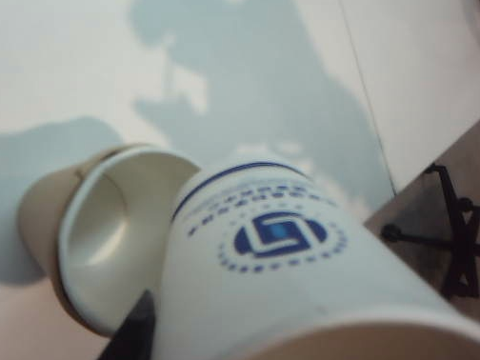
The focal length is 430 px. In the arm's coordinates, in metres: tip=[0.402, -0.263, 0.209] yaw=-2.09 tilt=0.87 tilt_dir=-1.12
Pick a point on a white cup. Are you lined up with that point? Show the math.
White cup: pixel (274, 276)
Spot straight below the gripper: (157, 308)
Gap right in the picture ≈ 0.008 m
Gap up in the picture ≈ 0.009 m
Picture right, in the arm's axes = (cos(yaw), sin(yaw)) = (cos(-2.09), sin(-2.09)) = (-0.496, -0.868)
Picture up, in the arm's axes = (-sin(yaw), cos(yaw)) = (0.868, -0.496)
Move = gap right × picture right + gap up × picture up = 0.008 × (-0.496, -0.868) + 0.009 × (0.868, -0.496) = (0.004, -0.011) m
Goal = tip + move = (0.402, -0.263) + (0.004, -0.011) = (0.406, -0.274) m
Length of the move = √(0.004² + (-0.011)²) = 0.012 m
Lined up (within 0.02 m)? 0.012 < 0.02, so yes
